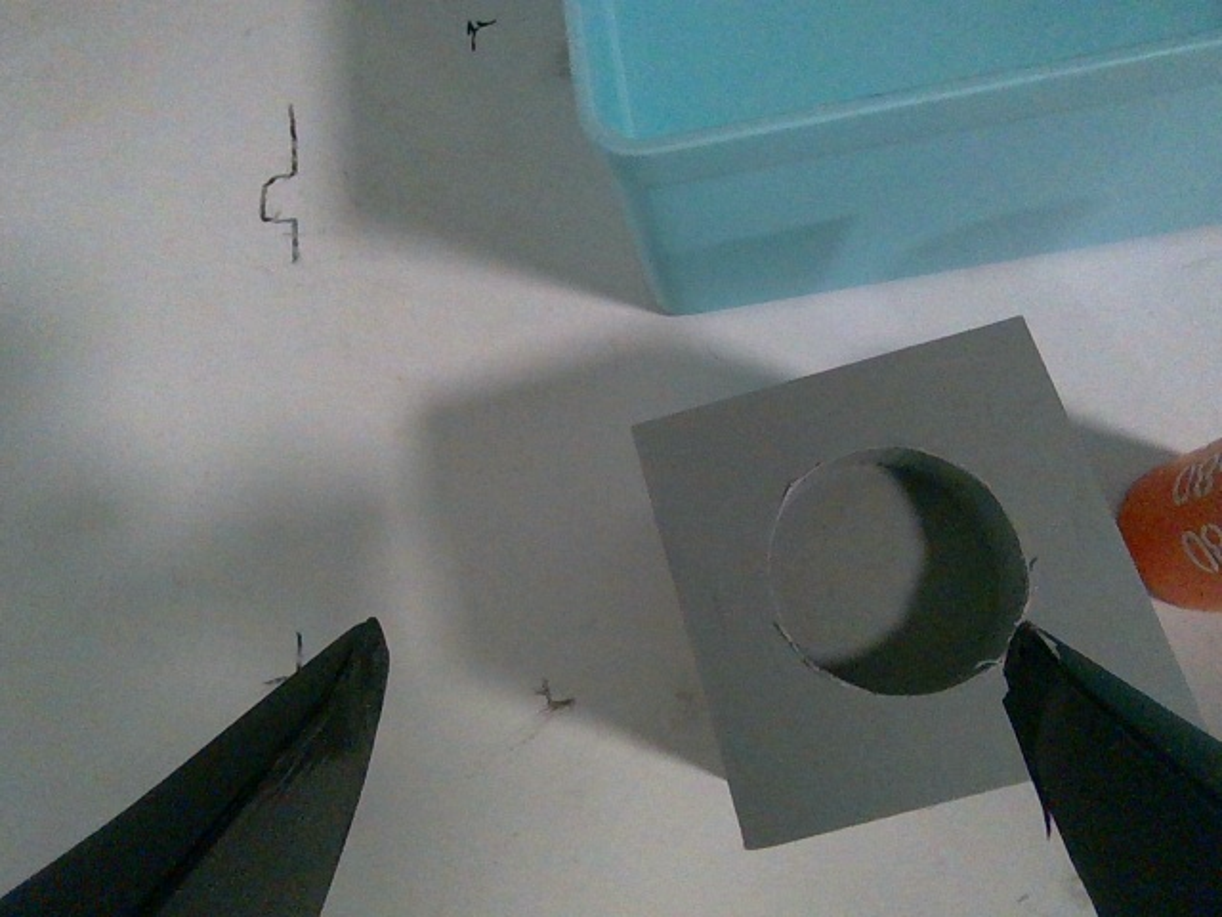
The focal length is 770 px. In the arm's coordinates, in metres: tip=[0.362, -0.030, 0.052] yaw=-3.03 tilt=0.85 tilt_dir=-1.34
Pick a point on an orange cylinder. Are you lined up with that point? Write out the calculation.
Orange cylinder: at (1169, 520)
Spot straight below the gripper: (685, 663)
Offset right in the picture ≈ 0.126 m
Offset up in the picture ≈ 0.041 m
Picture right, in the arm's axes = (cos(yaw), sin(yaw)) = (cos(-3.03), sin(-3.03)) = (-0.994, -0.111)
Picture up, in the arm's axes = (-sin(yaw), cos(yaw)) = (0.111, -0.994)
Move = offset right × picture right + offset up × picture up = 0.126 × (-0.994, -0.111) + 0.041 × (0.111, -0.994) = (-0.121, -0.055) m
Target = tip + move = (0.362, -0.030) + (-0.121, -0.055) = (0.241, -0.085) m
Distance to move = √((-0.121)² + (-0.055)²) = 0.133 m
Lined up (within 0.02 m)? 0.133 ≥ 0.02, so no
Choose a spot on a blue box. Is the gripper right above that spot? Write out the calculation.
Blue box: at (799, 148)
Spot straight below the gripper: (685, 663)
Offset right in the picture ≈ 0.026 m
Offset up in the picture ≈ 0.107 m
Picture right, in the arm's axes = (cos(yaw), sin(yaw)) = (cos(-3.03), sin(-3.03)) = (-0.994, -0.111)
Picture up, in the arm's axes = (-sin(yaw), cos(yaw)) = (0.111, -0.994)
Move = offset right × picture right + offset up × picture up = 0.026 × (-0.994, -0.111) + 0.107 × (0.111, -0.994) = (-0.014, -0.109) m
Target = tip + move = (0.362, -0.030) + (-0.014, -0.109) = (0.348, -0.139) m
Distance to move = √((-0.014)² + (-0.109)²) = 0.110 m
Lined up (within 0.02 m)? 0.110 ≥ 0.02, so no
